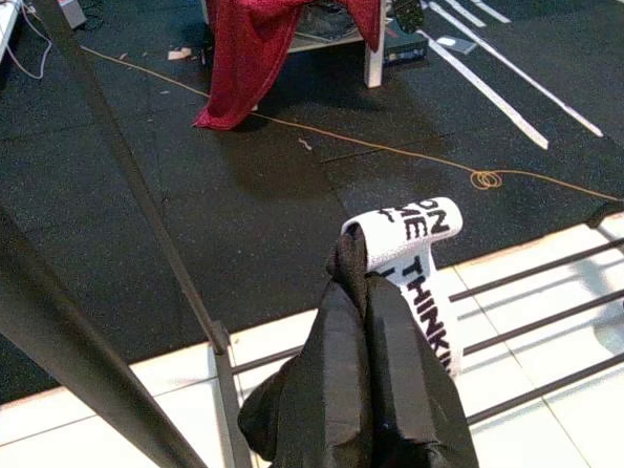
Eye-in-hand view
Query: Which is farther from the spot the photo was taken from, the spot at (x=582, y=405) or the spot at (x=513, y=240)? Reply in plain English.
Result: The spot at (x=513, y=240).
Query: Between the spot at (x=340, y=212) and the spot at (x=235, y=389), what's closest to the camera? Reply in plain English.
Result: The closer one is the spot at (x=235, y=389).
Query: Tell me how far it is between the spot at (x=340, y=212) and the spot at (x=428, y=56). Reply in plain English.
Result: Roughly 86.8 cm.
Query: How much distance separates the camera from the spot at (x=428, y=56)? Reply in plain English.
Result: Depth: 158.5 cm.
